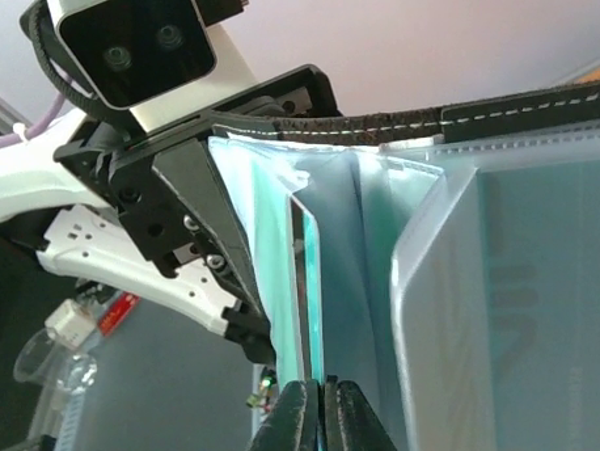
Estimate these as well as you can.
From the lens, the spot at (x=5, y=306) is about 3.365 metres away.
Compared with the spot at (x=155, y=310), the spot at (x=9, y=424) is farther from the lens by 1.656 metres.
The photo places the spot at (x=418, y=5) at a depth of 0.639 metres.
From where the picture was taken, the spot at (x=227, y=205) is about 0.171 metres away.
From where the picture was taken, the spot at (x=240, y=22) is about 0.643 metres away.
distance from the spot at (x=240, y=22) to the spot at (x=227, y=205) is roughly 0.535 metres
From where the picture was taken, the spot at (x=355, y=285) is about 0.108 metres away.
